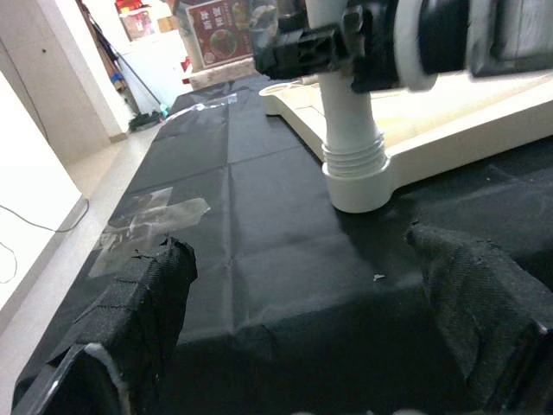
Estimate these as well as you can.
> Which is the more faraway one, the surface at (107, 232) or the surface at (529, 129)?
The surface at (107, 232).
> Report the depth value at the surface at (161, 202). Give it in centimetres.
41.1 cm.
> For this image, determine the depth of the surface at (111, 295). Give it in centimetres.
7.0 cm.
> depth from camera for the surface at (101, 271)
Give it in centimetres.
31.7 cm.
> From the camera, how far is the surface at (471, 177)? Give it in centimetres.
28.9 cm.
